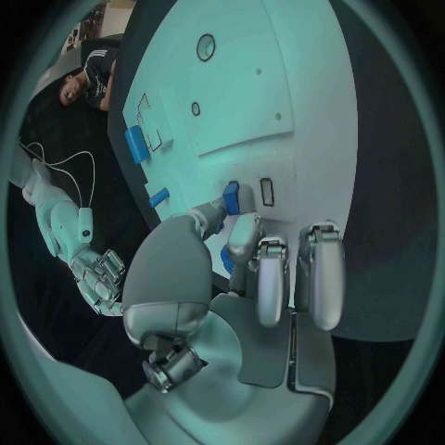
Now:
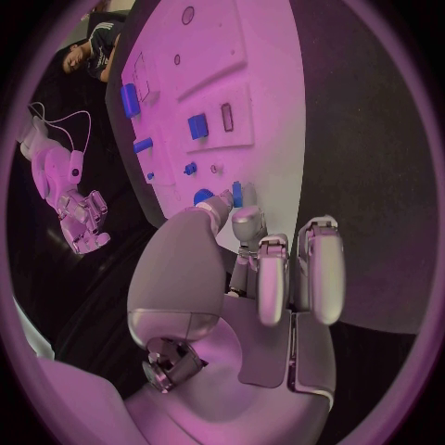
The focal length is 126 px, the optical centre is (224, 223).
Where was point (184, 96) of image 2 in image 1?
[208, 155]
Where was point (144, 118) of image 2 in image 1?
[155, 165]
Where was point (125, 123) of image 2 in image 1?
[132, 162]
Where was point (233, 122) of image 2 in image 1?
[274, 198]
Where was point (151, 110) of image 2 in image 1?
[164, 159]
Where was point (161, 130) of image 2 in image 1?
[179, 182]
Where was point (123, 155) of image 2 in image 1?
[133, 190]
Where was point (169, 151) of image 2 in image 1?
[190, 205]
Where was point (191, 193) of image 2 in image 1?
[217, 246]
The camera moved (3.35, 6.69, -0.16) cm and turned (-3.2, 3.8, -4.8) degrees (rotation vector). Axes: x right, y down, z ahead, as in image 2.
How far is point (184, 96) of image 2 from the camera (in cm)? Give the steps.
In image 1: (208, 155)
Lens distortion: too large to triangulate
Depth by eye: about 13.5 cm
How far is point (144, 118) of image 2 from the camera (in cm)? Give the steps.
In image 1: (155, 165)
Lens distortion: too large to triangulate
Depth by eye: about 20.6 cm
